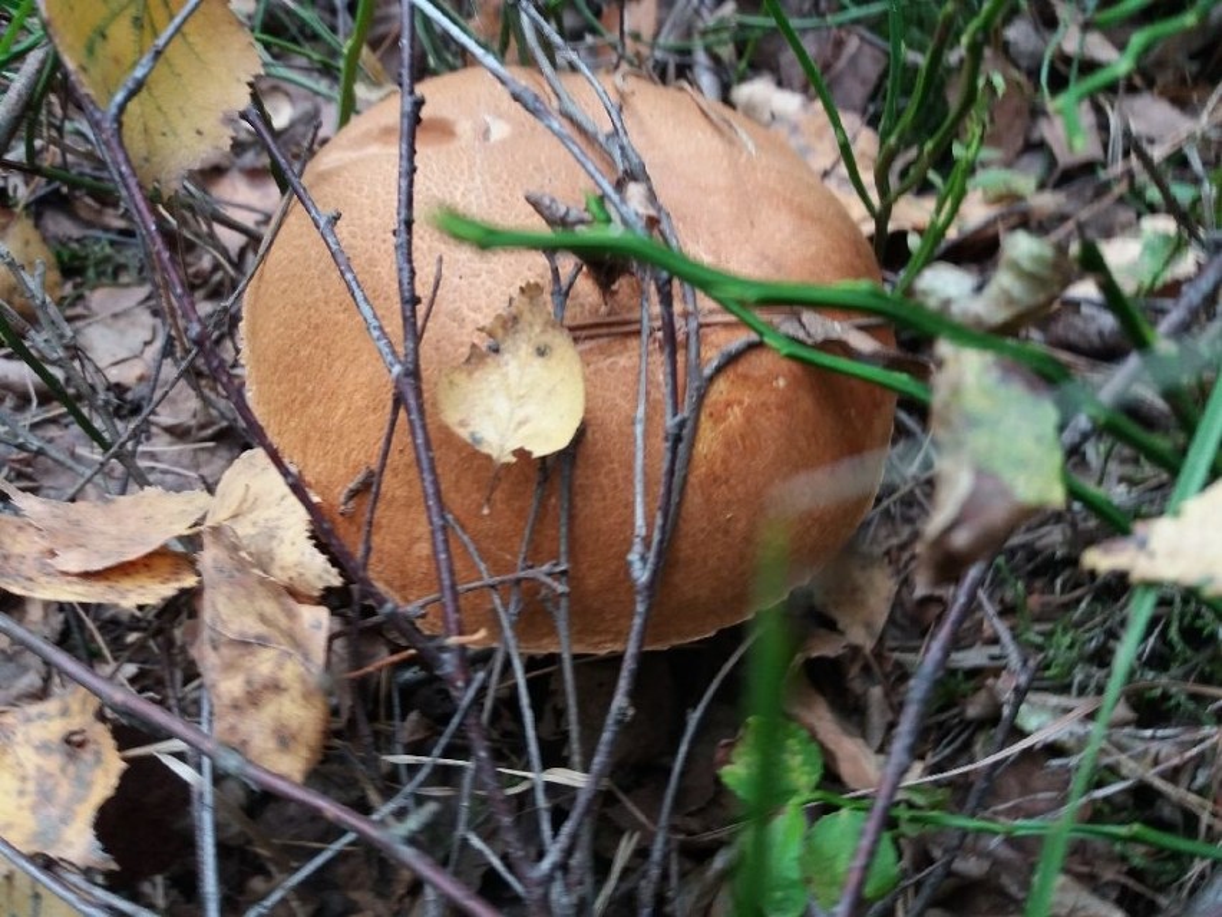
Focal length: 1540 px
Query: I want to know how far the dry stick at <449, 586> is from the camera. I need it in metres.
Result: 0.272 meters.
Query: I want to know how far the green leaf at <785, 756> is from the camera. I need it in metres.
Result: 0.290 meters.
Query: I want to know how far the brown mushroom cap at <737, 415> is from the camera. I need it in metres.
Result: 0.291 meters.
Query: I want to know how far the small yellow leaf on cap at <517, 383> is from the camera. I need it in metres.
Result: 0.278 meters.
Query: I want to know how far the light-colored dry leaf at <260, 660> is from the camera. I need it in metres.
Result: 0.282 meters.
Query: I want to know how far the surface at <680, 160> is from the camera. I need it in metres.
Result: 0.314 meters.
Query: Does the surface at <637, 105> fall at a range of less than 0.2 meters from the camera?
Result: Nope.
